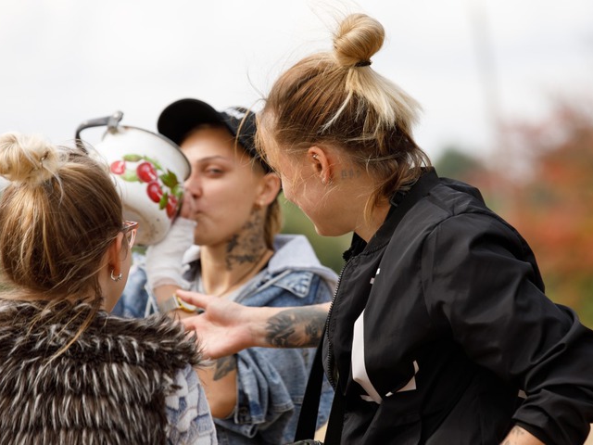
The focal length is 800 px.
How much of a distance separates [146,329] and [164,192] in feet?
2.73

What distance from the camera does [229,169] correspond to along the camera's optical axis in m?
2.83

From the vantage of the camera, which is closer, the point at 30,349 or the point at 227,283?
the point at 30,349

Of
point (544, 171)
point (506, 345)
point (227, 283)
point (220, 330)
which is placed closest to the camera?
point (506, 345)

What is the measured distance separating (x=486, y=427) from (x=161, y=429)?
0.66 m

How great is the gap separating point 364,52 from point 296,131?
231 millimetres

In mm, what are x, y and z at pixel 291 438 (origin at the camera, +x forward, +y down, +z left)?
(2627, 710, 17)

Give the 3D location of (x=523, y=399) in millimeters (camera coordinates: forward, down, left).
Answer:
(1544, 341, -439)

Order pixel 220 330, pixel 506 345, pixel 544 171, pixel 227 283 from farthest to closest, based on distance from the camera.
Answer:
pixel 544 171
pixel 227 283
pixel 220 330
pixel 506 345

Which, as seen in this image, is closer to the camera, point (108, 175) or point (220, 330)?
point (108, 175)

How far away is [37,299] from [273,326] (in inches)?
32.4

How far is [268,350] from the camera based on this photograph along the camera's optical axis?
267cm

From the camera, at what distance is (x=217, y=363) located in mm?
2582

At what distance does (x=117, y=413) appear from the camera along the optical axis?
5.35 feet

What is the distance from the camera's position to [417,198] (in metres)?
1.72

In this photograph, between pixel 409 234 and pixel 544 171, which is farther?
pixel 544 171

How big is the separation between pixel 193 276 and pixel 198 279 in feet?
0.12

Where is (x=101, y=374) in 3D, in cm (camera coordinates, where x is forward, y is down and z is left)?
(164, 31, 40)

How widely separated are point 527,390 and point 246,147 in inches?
62.7

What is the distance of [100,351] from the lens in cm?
166

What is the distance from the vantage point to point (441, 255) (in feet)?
5.00

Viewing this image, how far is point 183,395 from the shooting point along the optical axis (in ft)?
5.71

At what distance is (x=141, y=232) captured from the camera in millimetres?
2549
